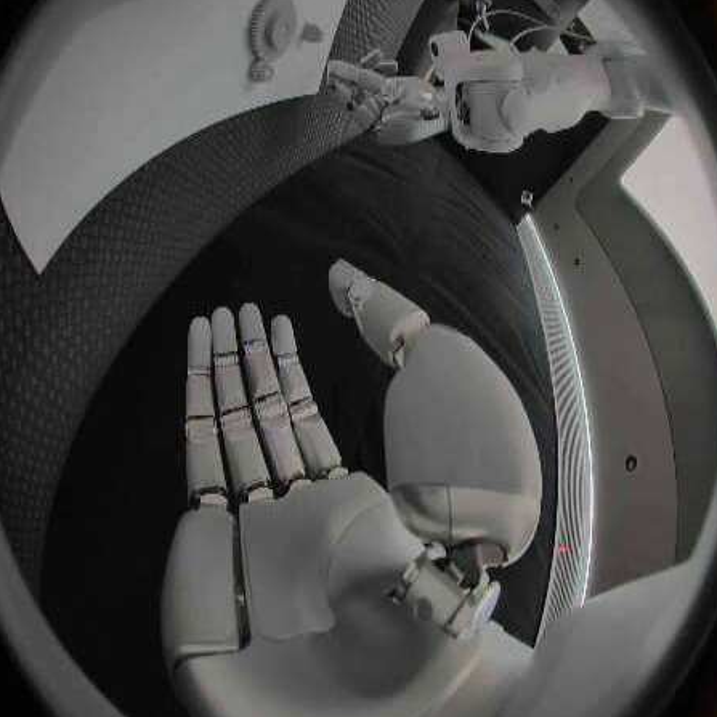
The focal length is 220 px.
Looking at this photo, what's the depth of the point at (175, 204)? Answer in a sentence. That's 14.6 cm.
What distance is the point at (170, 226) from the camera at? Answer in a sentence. The depth is 15.4 cm.
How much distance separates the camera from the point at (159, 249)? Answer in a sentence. It's 15.3 cm away.
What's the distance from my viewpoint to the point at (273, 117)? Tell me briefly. About 20.4 cm.
